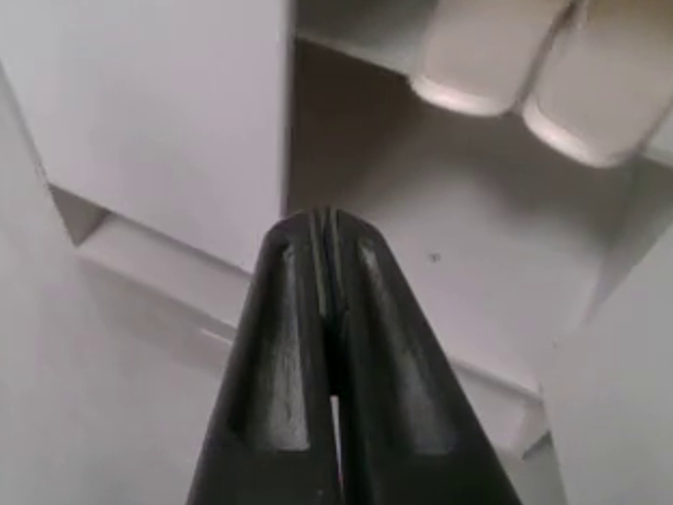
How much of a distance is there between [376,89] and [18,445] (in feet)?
1.903

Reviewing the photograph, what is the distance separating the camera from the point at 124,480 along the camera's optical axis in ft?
2.504

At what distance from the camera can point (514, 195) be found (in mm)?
774

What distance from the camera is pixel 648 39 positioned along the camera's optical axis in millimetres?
527

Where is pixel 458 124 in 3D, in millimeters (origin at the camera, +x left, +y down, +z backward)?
(-133, -144, -813)

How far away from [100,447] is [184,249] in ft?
0.830

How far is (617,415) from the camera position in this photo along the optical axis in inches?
20.59

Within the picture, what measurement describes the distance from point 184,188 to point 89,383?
31.2 cm

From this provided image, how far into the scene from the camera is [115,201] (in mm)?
716

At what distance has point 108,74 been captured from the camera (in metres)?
0.552

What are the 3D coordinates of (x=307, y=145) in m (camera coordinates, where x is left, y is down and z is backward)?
(0.034, -0.117, -0.783)

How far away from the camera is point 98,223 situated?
0.877 metres

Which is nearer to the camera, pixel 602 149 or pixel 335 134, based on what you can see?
pixel 602 149

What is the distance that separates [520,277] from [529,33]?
0.883 ft

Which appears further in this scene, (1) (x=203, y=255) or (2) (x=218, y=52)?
(1) (x=203, y=255)

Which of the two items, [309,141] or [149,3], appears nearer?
[149,3]

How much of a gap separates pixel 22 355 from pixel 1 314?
6.5 cm

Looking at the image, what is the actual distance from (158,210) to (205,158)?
0.130 meters

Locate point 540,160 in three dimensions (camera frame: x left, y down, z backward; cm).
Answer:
(-21.8, -10.0, -79.7)

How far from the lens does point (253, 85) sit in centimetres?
49.5

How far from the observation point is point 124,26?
0.502m
